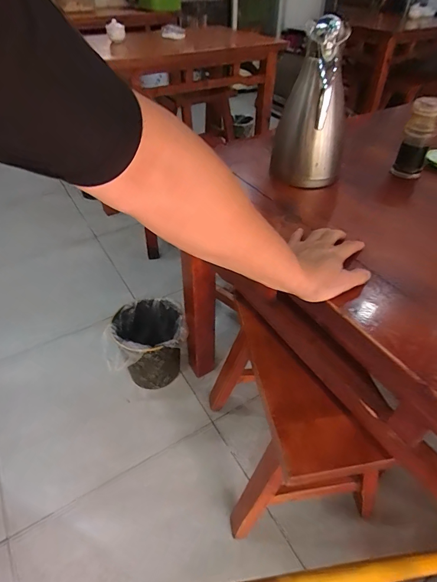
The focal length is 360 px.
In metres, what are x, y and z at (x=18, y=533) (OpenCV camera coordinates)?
(-0.506, 0.615, 0.912)

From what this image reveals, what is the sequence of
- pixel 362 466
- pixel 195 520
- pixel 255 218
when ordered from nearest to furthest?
pixel 255 218 → pixel 362 466 → pixel 195 520

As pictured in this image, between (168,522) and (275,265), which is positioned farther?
(168,522)

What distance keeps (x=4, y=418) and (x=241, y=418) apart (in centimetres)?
76.8

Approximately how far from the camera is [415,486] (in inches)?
39.76

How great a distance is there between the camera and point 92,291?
1.67 m

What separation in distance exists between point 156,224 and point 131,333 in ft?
2.92

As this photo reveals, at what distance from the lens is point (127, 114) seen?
0.27 meters

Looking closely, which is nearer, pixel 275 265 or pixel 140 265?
pixel 275 265

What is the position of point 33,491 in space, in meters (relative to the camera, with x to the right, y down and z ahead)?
(-0.509, 0.552, 0.989)

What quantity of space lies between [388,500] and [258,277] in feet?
2.98

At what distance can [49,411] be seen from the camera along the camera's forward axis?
1.17 meters

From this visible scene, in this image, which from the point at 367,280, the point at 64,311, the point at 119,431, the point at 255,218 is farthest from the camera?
the point at 64,311

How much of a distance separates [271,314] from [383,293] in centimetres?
20.9

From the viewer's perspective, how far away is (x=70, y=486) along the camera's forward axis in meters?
1.01

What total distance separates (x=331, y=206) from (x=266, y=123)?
1.91m

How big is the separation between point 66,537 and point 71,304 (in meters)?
0.97

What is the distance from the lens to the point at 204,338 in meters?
1.12

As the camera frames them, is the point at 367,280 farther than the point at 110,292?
No

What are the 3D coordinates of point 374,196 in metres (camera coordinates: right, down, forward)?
(0.304, -0.183, 0.701)

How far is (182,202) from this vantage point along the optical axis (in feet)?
1.09

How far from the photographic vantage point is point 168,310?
1199 mm

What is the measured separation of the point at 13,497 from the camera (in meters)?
0.98
